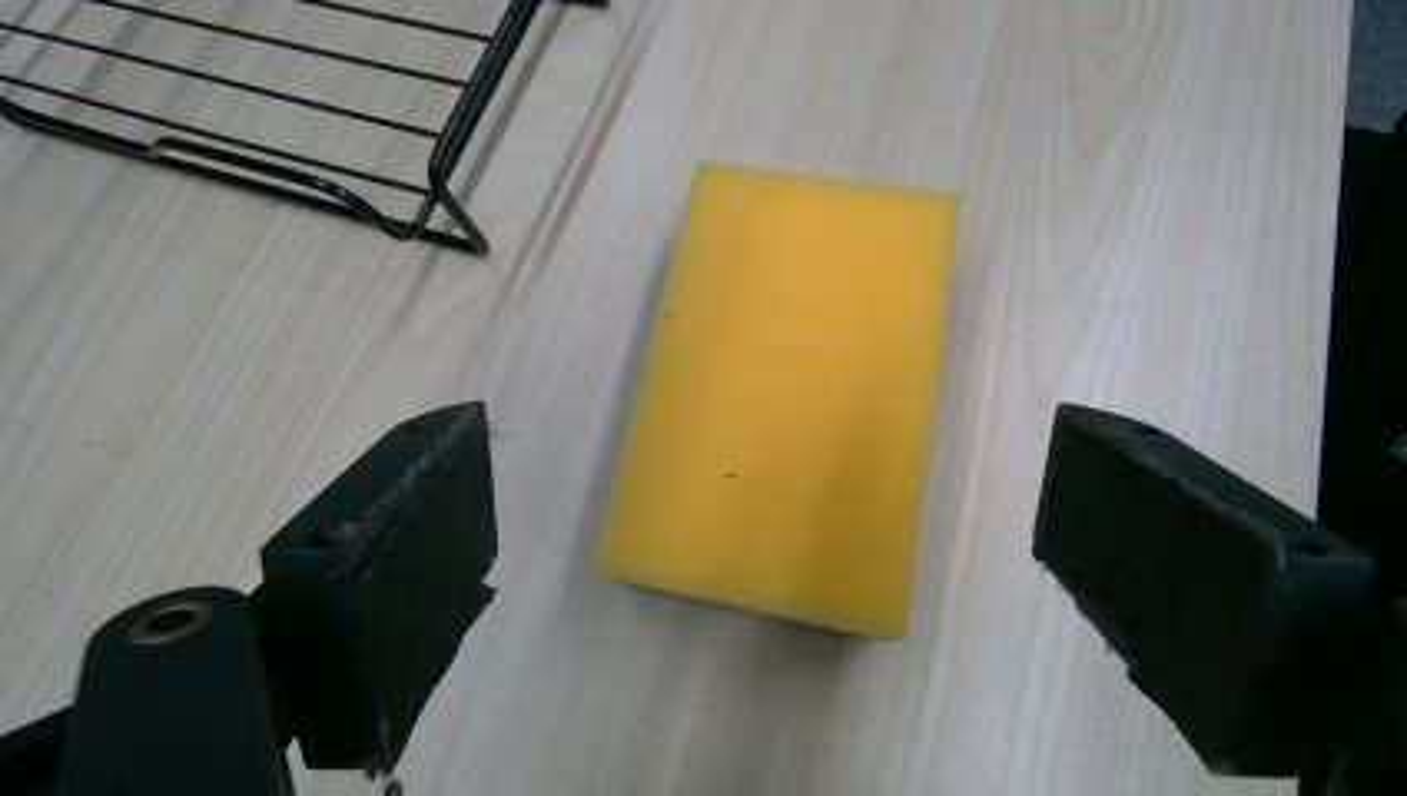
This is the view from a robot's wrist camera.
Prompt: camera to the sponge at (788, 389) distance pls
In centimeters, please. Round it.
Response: 17 cm

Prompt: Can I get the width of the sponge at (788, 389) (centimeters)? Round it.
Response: 7 cm

